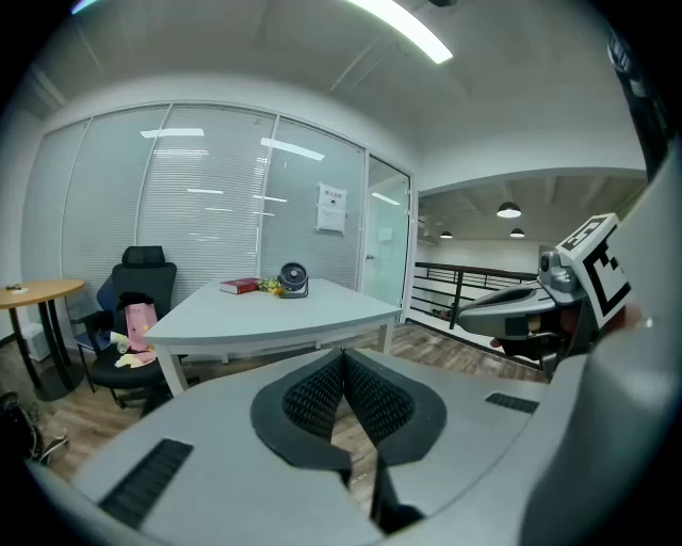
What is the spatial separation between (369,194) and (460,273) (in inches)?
65.92

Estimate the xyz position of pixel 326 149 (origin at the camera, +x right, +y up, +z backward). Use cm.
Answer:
(-15.9, 136.0, -151.9)

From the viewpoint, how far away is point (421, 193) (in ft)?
8.016

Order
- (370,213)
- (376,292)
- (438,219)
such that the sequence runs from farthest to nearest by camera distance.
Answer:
(438,219), (376,292), (370,213)

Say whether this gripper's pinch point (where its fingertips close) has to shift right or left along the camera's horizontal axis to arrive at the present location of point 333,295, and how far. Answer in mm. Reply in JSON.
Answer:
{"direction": "left", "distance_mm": 57}

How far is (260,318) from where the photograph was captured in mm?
565

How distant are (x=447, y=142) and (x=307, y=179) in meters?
2.346

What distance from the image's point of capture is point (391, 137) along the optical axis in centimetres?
195.2

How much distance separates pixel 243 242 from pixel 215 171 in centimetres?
69.1

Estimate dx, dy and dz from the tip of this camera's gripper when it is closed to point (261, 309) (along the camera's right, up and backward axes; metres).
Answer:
(-0.353, -0.104, -0.543)

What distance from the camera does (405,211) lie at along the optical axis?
7.818 feet

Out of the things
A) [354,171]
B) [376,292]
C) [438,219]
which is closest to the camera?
[354,171]

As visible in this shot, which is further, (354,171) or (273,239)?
(354,171)

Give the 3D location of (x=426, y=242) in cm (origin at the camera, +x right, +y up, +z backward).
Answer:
(273.2, 98.9, -476.4)

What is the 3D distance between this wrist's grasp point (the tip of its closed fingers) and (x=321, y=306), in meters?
0.672

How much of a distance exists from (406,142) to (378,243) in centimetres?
182.1

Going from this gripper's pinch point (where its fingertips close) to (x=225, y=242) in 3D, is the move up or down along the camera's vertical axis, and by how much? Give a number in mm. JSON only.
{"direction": "up", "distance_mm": 315}

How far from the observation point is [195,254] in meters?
1.066

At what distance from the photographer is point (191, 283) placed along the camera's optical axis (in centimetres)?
106.8

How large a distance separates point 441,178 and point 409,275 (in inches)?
64.03

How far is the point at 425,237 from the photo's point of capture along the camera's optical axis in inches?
182.67

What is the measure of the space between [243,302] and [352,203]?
5.050ft

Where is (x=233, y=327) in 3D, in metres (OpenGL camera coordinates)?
(-0.352, -0.179, -0.460)

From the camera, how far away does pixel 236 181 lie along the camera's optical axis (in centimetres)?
114.9

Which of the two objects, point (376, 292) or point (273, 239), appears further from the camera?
point (376, 292)

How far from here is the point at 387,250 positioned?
2296 mm
